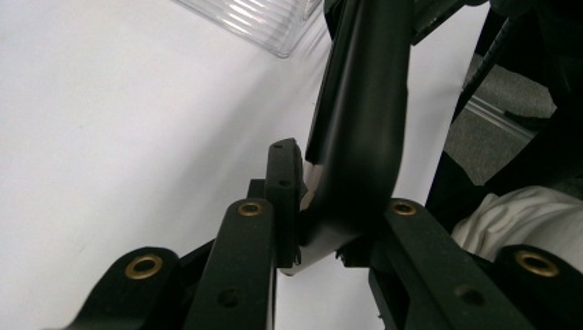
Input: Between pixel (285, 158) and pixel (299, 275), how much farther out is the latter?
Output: around 101 millimetres
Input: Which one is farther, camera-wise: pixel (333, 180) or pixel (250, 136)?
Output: pixel (250, 136)
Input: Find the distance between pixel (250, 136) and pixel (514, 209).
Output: around 261 millimetres
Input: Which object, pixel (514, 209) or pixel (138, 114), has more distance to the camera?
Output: pixel (514, 209)
